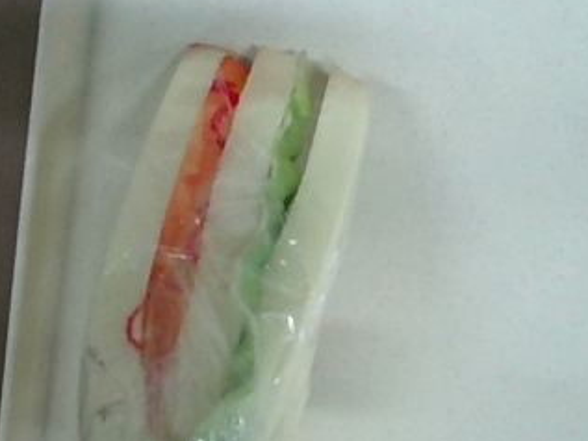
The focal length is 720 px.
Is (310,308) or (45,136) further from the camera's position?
(45,136)

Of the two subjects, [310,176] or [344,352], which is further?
[344,352]

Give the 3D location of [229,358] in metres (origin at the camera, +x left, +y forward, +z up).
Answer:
(0.012, 0.130, -0.025)

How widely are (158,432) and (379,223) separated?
0.349 feet

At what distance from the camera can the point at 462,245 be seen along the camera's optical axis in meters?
0.21

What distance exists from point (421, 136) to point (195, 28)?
70 mm

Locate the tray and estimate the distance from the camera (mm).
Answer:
(581,206), 210 mm

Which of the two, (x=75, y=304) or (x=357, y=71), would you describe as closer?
(x=357, y=71)

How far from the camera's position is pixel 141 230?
145 millimetres

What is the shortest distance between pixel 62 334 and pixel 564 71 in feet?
0.55

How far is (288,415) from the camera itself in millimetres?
135

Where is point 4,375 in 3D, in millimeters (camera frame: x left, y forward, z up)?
(89, 222, -48)

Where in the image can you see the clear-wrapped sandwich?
(230,278)

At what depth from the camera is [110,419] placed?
0.13 meters

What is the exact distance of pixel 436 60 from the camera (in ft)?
0.65

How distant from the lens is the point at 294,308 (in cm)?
13.6

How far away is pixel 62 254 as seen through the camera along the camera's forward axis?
0.21m

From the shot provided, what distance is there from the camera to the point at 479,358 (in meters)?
0.23

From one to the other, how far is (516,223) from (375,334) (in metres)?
0.05
